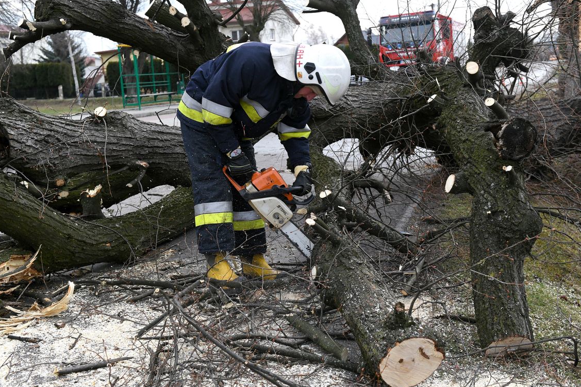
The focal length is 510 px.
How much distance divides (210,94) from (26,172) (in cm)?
168

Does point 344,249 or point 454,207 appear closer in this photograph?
point 344,249

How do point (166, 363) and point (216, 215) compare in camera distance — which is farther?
point (216, 215)

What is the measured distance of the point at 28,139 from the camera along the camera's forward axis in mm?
3780

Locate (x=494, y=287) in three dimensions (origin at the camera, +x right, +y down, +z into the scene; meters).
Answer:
(1.07, 0.50, 2.68)

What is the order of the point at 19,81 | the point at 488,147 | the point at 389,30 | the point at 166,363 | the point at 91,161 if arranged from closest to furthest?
the point at 166,363 → the point at 488,147 → the point at 91,161 → the point at 389,30 → the point at 19,81

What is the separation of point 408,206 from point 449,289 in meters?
2.59

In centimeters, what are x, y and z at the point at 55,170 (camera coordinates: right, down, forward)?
(-178, -18, 393)

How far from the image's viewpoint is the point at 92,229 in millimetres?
3924

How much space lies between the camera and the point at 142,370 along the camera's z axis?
2.52m

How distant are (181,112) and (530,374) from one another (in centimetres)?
262

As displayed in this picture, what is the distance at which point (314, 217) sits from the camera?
3.03m

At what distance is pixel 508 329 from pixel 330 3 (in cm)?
446

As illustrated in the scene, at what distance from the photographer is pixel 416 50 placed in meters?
4.32

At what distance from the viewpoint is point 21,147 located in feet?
12.2

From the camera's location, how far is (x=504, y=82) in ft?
16.0

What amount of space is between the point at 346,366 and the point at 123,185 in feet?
8.70

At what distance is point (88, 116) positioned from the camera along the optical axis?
432 centimetres

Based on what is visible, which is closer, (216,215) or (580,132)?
(216,215)

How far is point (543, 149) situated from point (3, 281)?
465cm

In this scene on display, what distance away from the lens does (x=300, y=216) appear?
364 centimetres

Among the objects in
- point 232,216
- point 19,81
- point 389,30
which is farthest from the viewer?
point 19,81

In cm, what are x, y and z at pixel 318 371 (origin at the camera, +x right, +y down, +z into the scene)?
(14, 90, 261)
